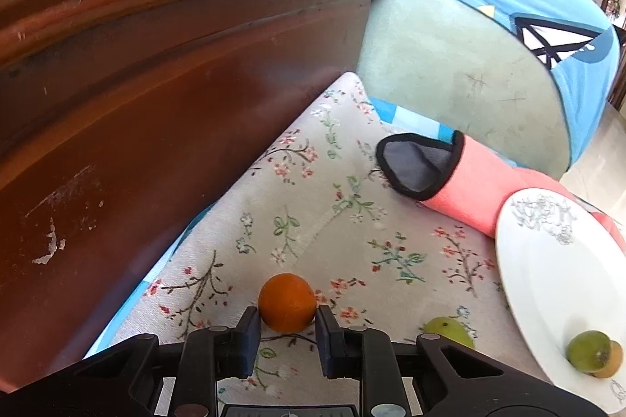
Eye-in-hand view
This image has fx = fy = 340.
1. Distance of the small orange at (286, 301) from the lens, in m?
0.139
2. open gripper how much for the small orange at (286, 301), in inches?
1.0
